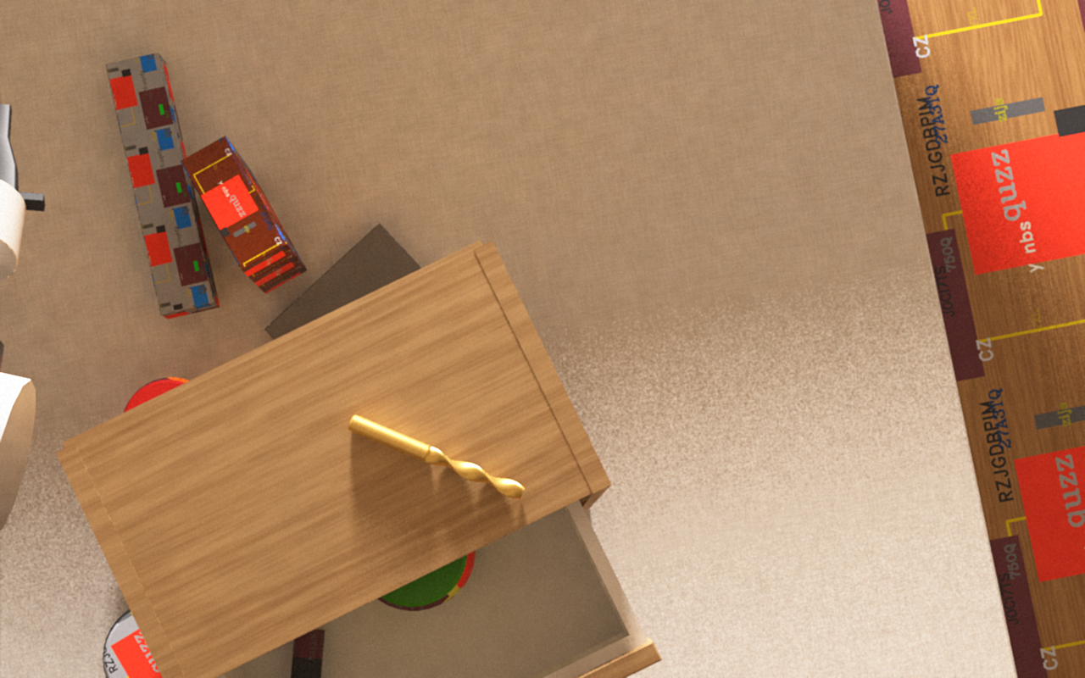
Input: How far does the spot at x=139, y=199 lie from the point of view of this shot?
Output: 2.21 metres
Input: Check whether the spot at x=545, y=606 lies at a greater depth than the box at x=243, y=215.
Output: no
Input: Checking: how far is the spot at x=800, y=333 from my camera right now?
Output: 2.24 metres
